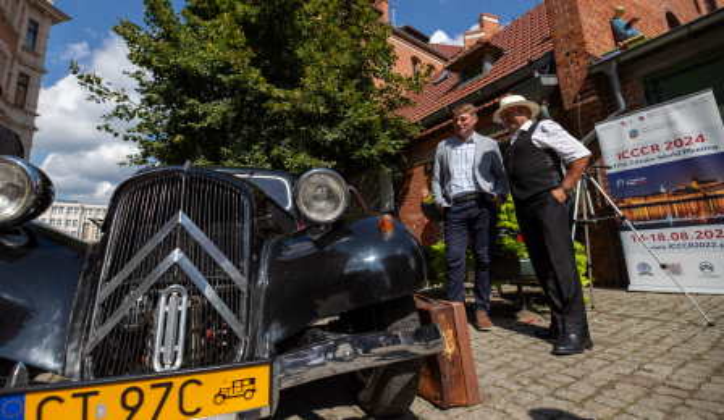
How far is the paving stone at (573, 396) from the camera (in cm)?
189.8
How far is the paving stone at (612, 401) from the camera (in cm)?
180.0
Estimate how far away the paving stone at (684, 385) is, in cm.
191.3
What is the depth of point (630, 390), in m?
1.916
